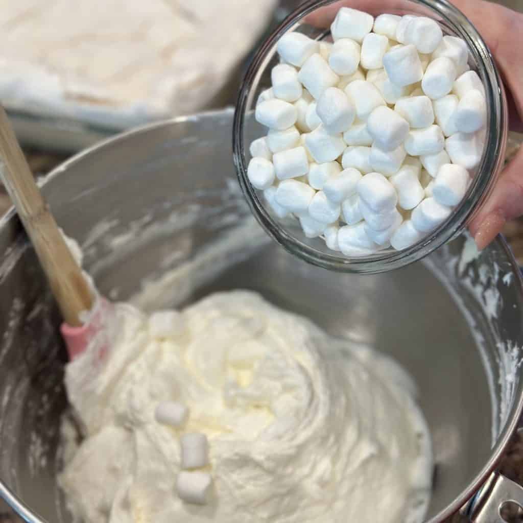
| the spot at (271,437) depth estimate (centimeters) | 30.4 |
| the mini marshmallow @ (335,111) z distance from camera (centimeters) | 25.5 |
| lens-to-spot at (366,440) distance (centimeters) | 32.1 |
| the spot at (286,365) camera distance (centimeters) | 32.4 |
